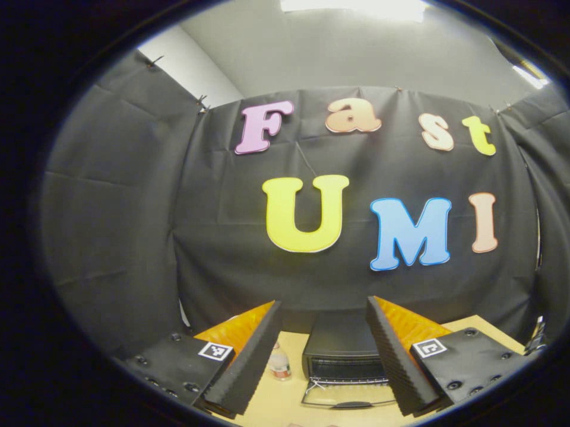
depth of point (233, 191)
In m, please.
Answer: 0.843 m.
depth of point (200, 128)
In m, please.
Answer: 0.992 m.
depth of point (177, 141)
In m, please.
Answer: 0.891 m.
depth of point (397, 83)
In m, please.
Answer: 1.455 m.
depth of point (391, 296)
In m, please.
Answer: 0.596 m.
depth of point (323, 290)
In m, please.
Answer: 0.679 m.
